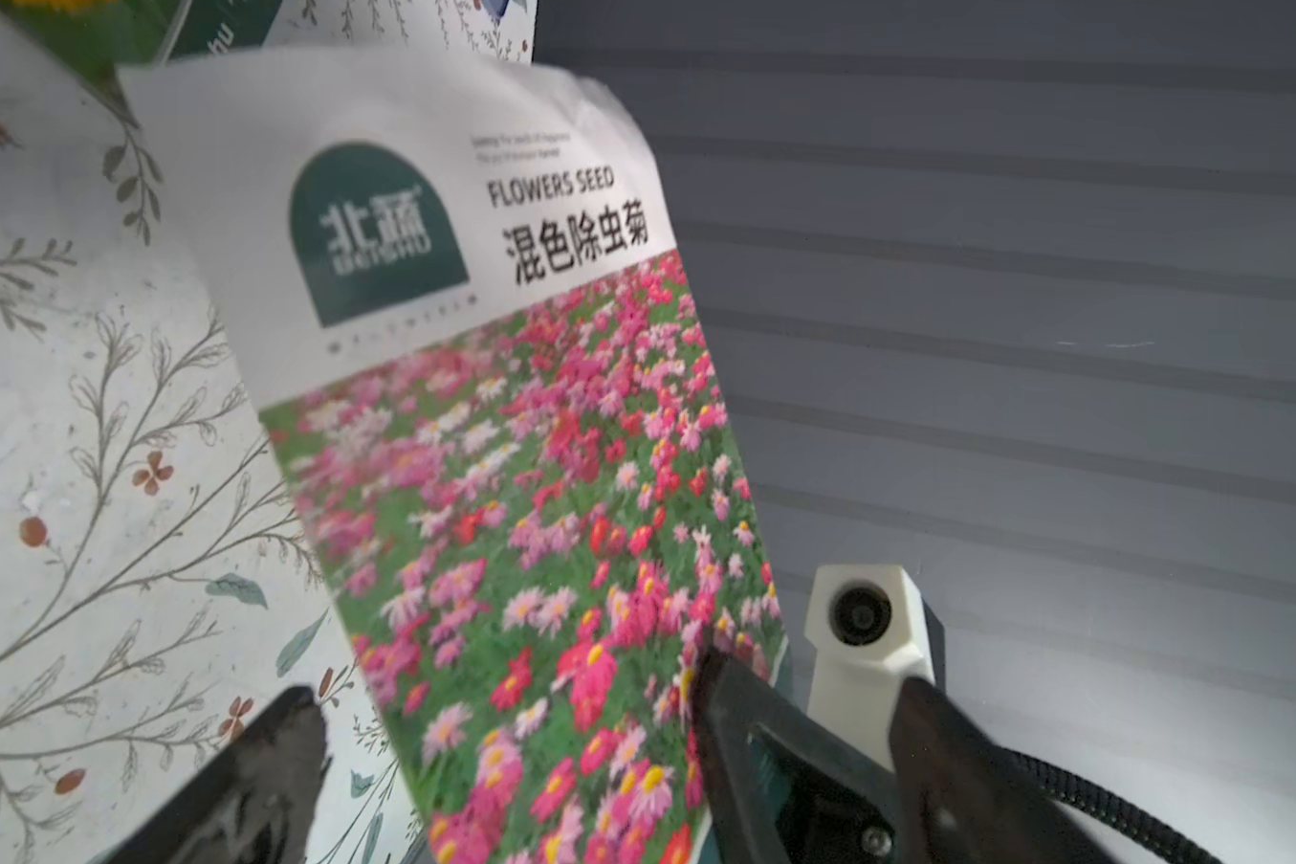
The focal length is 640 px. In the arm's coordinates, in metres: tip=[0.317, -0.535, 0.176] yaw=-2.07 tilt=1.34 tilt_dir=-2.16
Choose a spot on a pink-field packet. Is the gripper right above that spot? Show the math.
Pink-field packet: pixel (427, 206)
Going straight down, the gripper lands at: (489, 690)
Error right in the picture: about 0.036 m (measured parallel to the ground, though from here the point appears left of the landing spot)
Error up in the picture: about 0.057 m
Picture right, in the arm's axes = (cos(yaw), sin(yaw)) = (cos(-2.07), sin(-2.07)) = (-0.479, -0.878)
Picture up, in the arm's axes = (-sin(yaw), cos(yaw)) = (0.878, -0.479)
Move = error right * picture right + error up * picture up = 0.036 * (-0.479, -0.878) + 0.057 * (0.878, -0.479) = (0.033, -0.059) m
New position = tip + move = (0.317, -0.535) + (0.033, -0.059) = (0.350, -0.594) m
Distance to move = sqrt(0.033^2 + (-0.059)^2) = 0.068 m
Lined up (within 0.02 m)? 0.068 >= 0.02, so no
